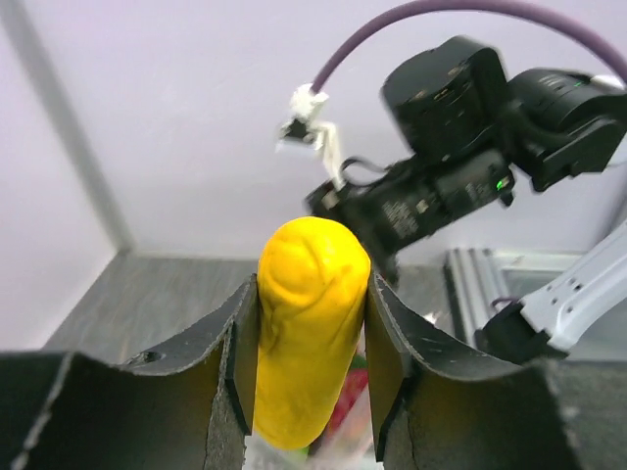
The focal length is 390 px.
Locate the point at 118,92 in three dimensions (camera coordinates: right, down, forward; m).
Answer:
(-0.352, -0.252, 0.665)

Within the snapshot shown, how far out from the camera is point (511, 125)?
250 millimetres

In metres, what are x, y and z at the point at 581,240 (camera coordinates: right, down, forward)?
(0.521, 0.007, 0.755)

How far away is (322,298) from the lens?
12.2cm

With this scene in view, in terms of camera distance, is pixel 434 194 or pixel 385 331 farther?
pixel 434 194

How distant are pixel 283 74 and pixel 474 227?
46.4 cm

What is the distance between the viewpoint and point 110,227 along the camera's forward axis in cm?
83.6

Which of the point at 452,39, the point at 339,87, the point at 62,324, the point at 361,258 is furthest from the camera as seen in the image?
the point at 62,324

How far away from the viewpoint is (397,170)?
286 millimetres

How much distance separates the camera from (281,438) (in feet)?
0.51

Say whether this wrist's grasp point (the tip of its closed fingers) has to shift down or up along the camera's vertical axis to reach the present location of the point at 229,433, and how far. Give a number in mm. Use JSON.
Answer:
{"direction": "down", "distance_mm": 21}

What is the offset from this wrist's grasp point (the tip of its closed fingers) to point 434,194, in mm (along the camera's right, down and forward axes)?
(84, -49, 126)

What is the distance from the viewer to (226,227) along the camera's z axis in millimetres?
825

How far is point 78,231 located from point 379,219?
70.8 cm

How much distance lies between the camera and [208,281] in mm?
766

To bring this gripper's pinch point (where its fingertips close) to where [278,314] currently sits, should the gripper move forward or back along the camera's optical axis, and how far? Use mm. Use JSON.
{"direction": "back", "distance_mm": 22}

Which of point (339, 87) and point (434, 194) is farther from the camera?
point (339, 87)

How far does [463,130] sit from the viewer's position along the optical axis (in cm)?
24.4

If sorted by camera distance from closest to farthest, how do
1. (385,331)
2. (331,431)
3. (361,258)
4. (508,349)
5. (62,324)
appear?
1. (385,331)
2. (361,258)
3. (331,431)
4. (508,349)
5. (62,324)

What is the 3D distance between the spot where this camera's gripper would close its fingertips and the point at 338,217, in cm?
14.5

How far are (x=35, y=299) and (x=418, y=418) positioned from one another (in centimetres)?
79.8

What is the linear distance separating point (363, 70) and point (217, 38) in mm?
234

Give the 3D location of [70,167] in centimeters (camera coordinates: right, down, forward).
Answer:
(-48.3, -13.3, 73.5)

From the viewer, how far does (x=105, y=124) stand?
70.5 cm

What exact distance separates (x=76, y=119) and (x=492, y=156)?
74.0cm

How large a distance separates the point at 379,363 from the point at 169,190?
2.508ft

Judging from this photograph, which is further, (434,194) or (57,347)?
(57,347)
